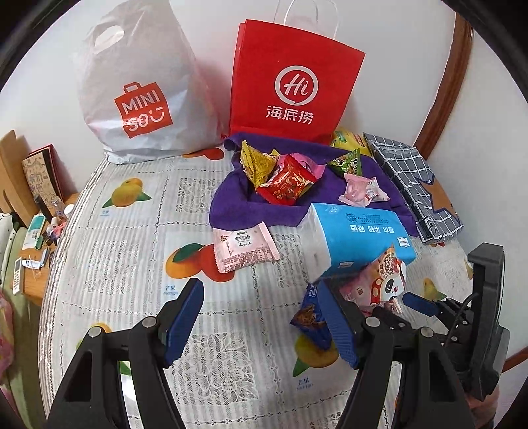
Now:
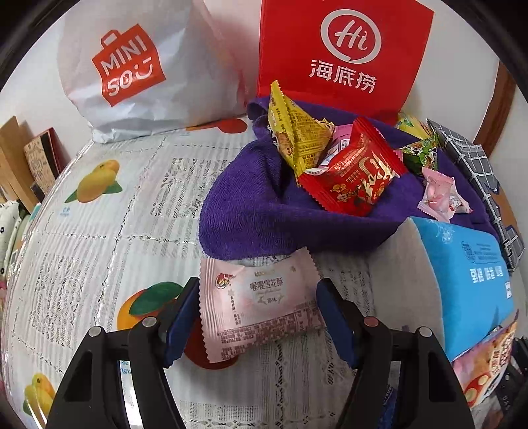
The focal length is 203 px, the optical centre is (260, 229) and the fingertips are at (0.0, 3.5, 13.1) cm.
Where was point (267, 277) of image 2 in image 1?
[243, 235]
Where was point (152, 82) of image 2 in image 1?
[163, 124]
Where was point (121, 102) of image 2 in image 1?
[138, 135]
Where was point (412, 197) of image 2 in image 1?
[336, 193]
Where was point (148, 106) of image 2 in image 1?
[158, 140]
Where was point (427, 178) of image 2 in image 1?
[347, 180]
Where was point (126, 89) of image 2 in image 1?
[144, 128]
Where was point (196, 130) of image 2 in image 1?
[191, 157]
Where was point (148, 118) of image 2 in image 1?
[157, 148]
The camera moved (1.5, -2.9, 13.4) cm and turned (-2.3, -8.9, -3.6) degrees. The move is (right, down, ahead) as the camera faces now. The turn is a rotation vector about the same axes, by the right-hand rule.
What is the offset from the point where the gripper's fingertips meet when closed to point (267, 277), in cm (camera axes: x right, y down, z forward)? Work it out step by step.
In image 1: (243, 235)
Lens distortion: small
Corrected for the turn = (243, 235) rotated by (2.3, 8.9, 3.6) degrees = (274, 227)
Shift in y = 227 - 277 = -50 px
Pixels from centre = 227 - 229 = -2 px
Depth = (focal length * move down - pixels from centre * move ahead) / shift = (203 * (-2.9) - (-2) * 13.4) / (-50) = (-588.7 - (-26.8)) / (-50) = -561.9 / (-50) = 11.2 cm
Right of the camera = (x - centre x) * depth / focal length = (267 - 260) * 11.2 / 203 = 0.4 cm
Down from the camera = (y - centre y) * depth / focal length = (277 - 229) * 11.2 / 203 = 2.6 cm
Offset = (right, down, depth) - fingertips = (0.4, 2.6, 11.2) - (0.0, 3.5, 13.1) = (0.4, -0.9, -1.9) cm
Is that point where the fingertips would close? maybe
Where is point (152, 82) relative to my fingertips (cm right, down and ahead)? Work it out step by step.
In image 1: (163, 124)
Lens distortion: too large to triangulate
Depth: about 16.1 cm
Right of the camera: about -12.2 cm
Down from the camera: about -16.6 cm
Offset = (right, down, depth) - fingertips = (-12.2, -16.6, 16.1) - (0.0, 3.5, 13.1) = (-12.2, -20.1, 3.0) cm
Is that point where the fingertips would close? no
